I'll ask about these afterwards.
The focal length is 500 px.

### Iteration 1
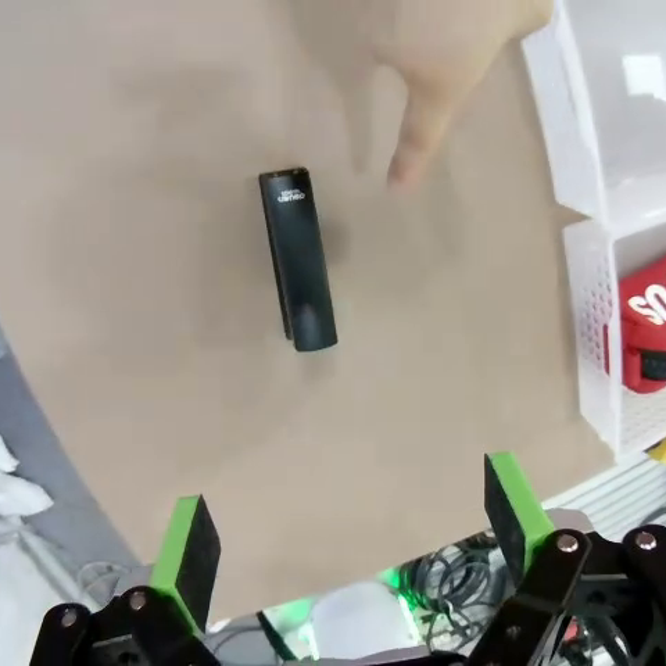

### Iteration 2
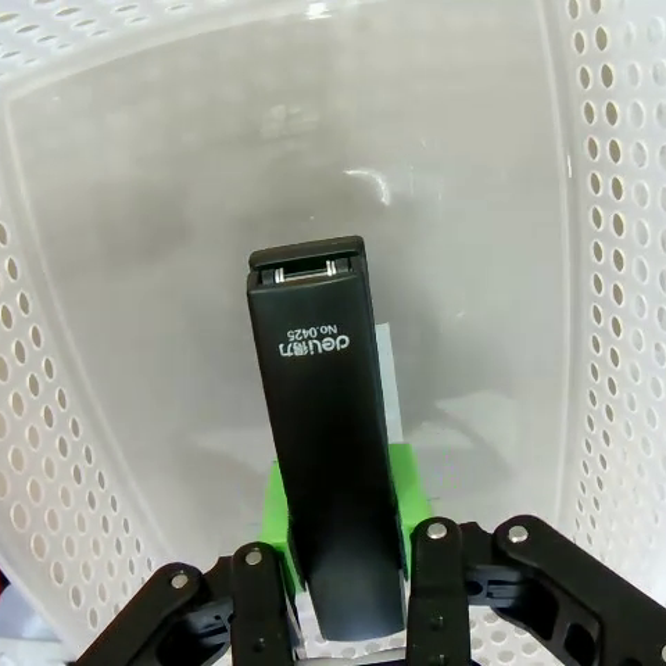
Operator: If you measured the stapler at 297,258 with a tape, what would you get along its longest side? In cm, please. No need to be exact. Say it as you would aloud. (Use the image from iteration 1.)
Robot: eleven centimetres
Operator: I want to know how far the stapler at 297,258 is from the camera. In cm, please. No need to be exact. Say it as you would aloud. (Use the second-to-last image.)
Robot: thirty centimetres
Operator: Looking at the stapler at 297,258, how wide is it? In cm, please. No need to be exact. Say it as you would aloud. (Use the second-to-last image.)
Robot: three centimetres
